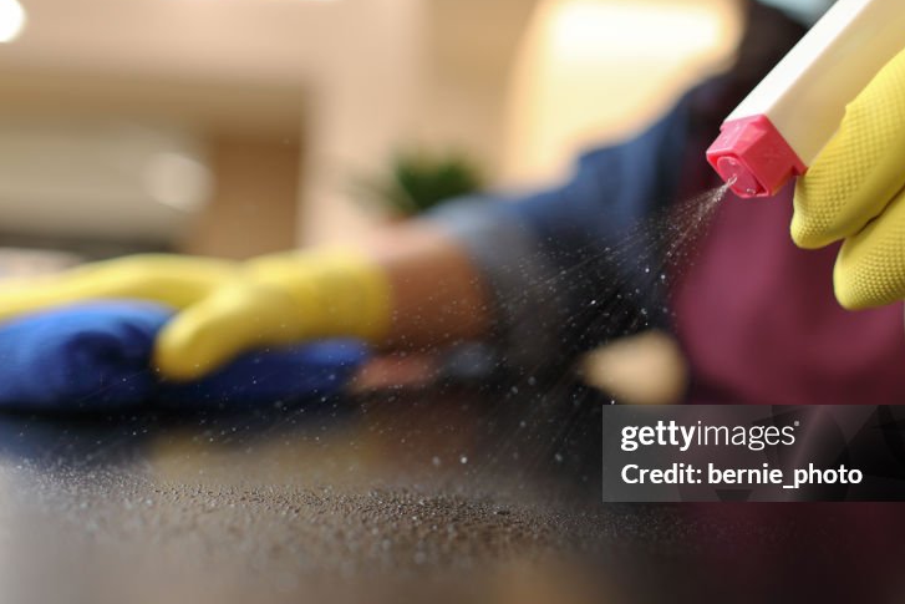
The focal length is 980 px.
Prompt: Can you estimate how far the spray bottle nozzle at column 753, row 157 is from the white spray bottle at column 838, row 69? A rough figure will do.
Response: 0.03 metres

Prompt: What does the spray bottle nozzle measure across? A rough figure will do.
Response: 0.02 metres

